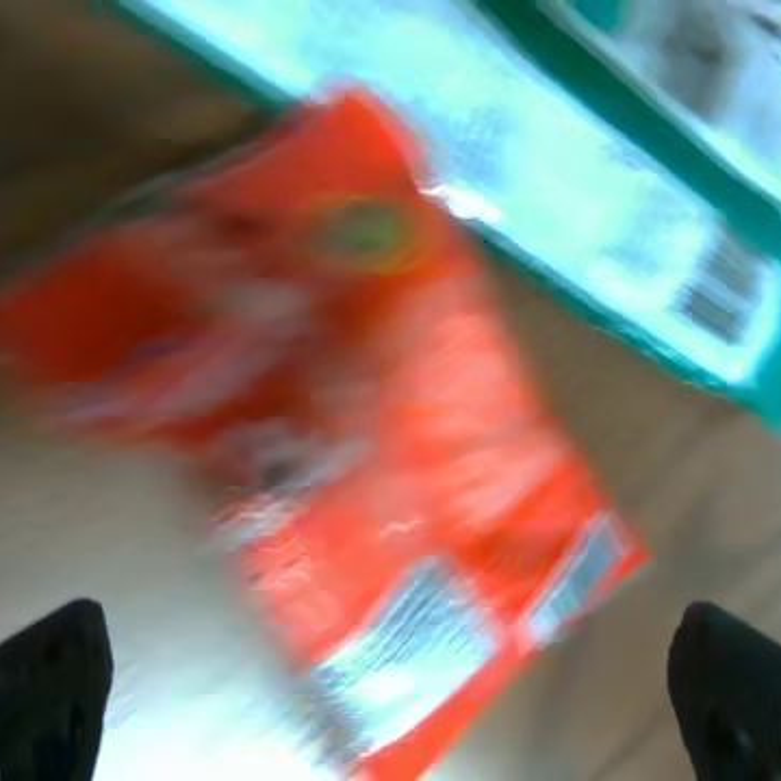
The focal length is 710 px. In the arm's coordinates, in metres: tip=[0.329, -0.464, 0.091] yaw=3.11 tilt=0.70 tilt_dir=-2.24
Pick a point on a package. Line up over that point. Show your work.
Package: pixel (671, 252)
Where the gripper would land: (215, 554)
Offset right in the picture ≈ 0.137 m
Offset up in the picture ≈ 0.091 m
Picture right, in the arm's axes = (cos(yaw), sin(yaw)) = (cos(3.11), sin(3.11)) = (-1.000, 0.032)
Picture up, in the arm's axes = (-sin(yaw), cos(yaw)) = (-0.032, -1.000)
Move = offset right * picture right + offset up * picture up = 0.137 * (-1.000, 0.032) + 0.091 * (-0.032, -1.000) = (-0.140, -0.087) m
Goal = tip + move = (0.329, -0.464) + (-0.140, -0.087) = (0.189, -0.551) m
Distance to move = sqrt((-0.140)^2 + (-0.087)^2) = 0.165 m
Already lined up (within 0.02 m)? 0.165 >= 0.02, so no
